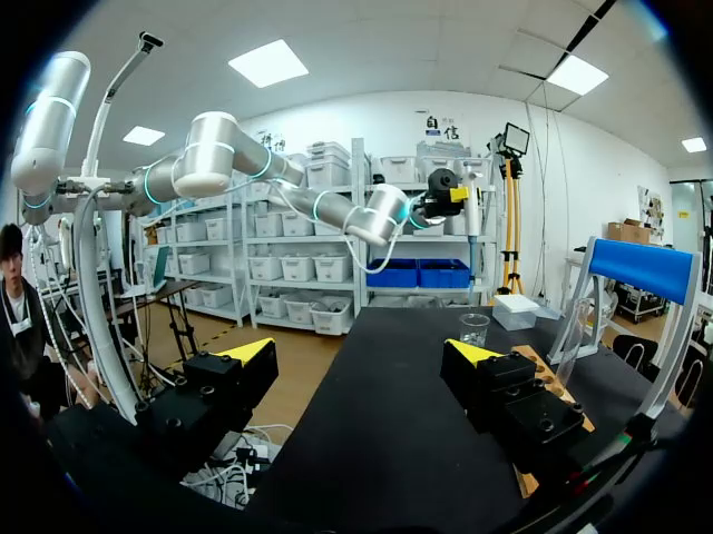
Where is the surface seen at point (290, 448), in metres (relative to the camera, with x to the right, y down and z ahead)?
(-0.095, 0.253, 0.227)

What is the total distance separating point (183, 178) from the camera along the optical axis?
0.354m

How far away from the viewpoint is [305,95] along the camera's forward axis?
220.0cm

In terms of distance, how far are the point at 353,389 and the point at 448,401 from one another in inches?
6.52

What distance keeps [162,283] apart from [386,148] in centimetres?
237.4

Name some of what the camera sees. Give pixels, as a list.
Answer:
- small clear glass beaker (476, 327)

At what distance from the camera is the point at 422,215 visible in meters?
0.577

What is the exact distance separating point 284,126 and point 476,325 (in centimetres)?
295.4

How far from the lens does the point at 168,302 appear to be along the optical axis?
3.743 ft

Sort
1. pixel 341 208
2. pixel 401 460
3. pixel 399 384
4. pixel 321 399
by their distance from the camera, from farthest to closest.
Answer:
pixel 341 208
pixel 399 384
pixel 321 399
pixel 401 460

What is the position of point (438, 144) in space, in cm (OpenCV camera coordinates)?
(80.9, -121.6, 216.6)

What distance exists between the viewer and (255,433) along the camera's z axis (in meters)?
0.878

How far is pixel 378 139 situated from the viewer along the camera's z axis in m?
2.293

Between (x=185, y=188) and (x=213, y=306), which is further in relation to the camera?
(x=213, y=306)

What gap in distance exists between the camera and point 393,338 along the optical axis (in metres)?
0.569

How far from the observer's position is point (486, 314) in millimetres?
670

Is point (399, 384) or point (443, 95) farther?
point (443, 95)

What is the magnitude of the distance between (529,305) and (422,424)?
47.0cm
